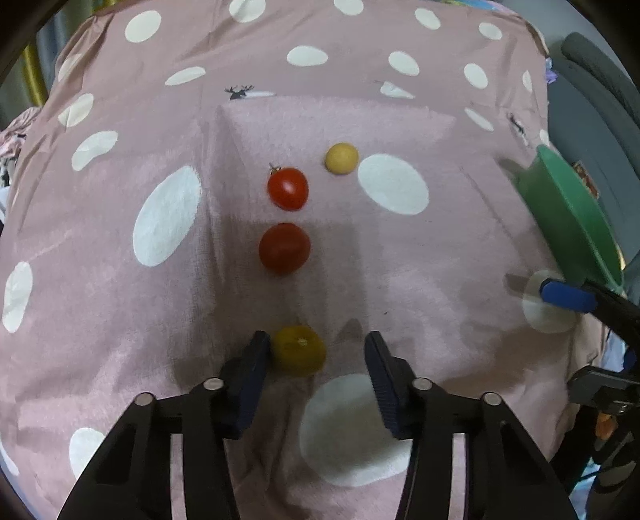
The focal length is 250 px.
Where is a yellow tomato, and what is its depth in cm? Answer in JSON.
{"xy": [299, 353], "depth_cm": 11.1}
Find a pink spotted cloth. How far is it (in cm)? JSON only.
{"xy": [136, 280], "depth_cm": 12.6}
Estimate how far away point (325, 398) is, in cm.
12.0
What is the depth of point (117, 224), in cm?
14.0
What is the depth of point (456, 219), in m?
0.19
